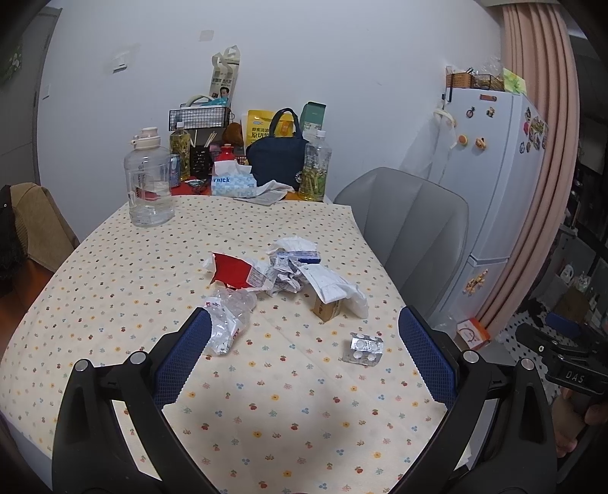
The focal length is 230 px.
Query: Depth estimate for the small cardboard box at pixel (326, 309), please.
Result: Around 30.4 cm.
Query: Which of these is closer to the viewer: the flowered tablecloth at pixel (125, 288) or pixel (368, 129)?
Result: The flowered tablecloth at pixel (125, 288).
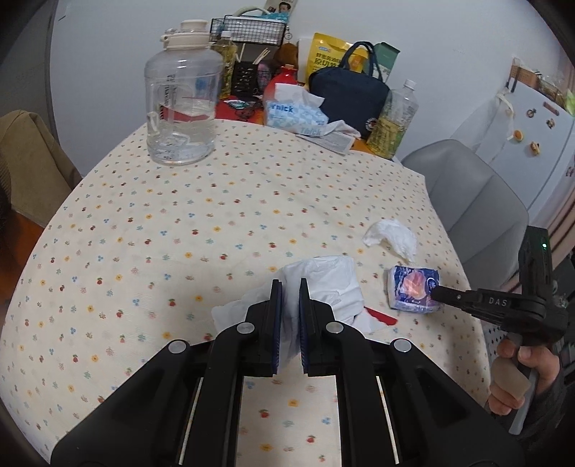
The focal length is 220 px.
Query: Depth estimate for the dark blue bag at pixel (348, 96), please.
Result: Around 49.5 cm.
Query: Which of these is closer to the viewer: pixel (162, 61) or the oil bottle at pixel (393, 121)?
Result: Pixel (162, 61).
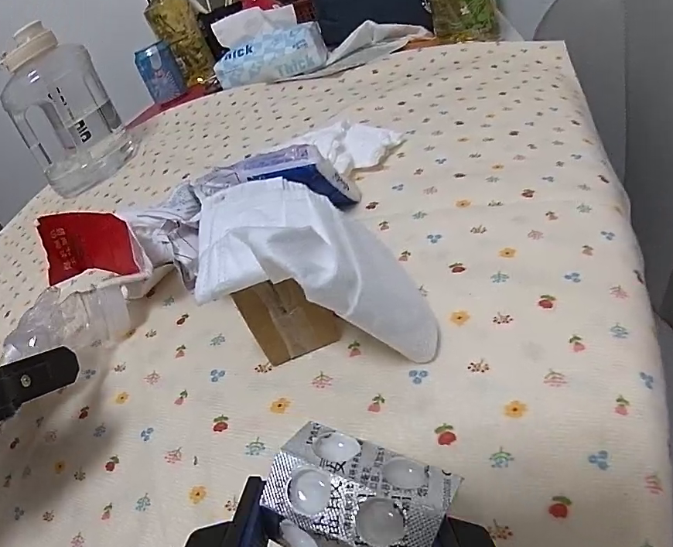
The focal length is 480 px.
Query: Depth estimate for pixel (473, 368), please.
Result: Around 16.9 cm.
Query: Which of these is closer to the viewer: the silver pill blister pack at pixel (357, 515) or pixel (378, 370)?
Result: The silver pill blister pack at pixel (357, 515).
